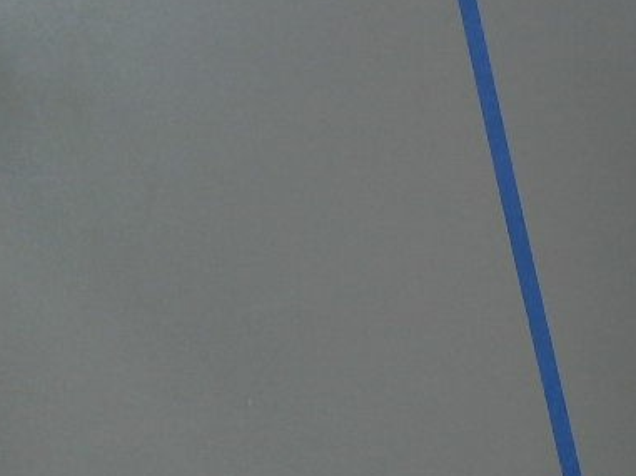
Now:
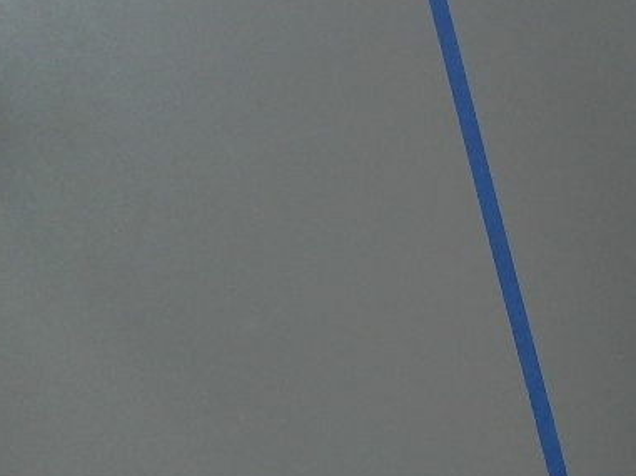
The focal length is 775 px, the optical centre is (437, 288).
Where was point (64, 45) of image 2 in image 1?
[73, 13]
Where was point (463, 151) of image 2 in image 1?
[484, 136]
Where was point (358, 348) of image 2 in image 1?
[370, 335]
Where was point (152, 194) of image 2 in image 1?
[162, 170]
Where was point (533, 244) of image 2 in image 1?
[553, 235]
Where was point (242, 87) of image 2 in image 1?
[258, 62]
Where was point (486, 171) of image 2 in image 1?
[508, 157]
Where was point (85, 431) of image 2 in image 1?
[89, 412]
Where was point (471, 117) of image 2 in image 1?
[494, 102]
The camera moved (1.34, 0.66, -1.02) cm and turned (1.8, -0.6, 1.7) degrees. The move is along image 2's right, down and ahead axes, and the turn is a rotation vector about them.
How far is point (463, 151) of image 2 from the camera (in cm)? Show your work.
Same point in image 1: (484, 136)
Lens distortion: small
Corrected for the turn = (484, 136) rotated by (-1.8, 0.6, -1.7) degrees = (488, 160)
Shift in x = 488 − 463 = 25 px
Pixels from centre = 488 − 437 = 51 px
Depth = (focal length × move right − pixels from centre × move ahead) / shift = (775 × 1.34 − 51 × (-1.02)) / 25 = (1038.5 − (-52.02)) / 25 = 1090.52 / 25 = 43.6 cm
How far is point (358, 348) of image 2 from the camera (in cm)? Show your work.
Same point in image 1: (370, 335)
Lens distortion: small
Corrected for the turn = (370, 335) rotated by (-1.8, 0.6, -1.7) degrees = (380, 361)
Shift in x = 380 − 358 = 22 px
Pixels from centre = 380 − 437 = -57 px
Depth = (focal length × move right − pixels from centre × move ahead) / shift = (775 × 1.34 − (-57) × (-1.02)) / 22 = (1038.5 − 58.14) / 22 = 980.36 / 22 = 44.6 cm
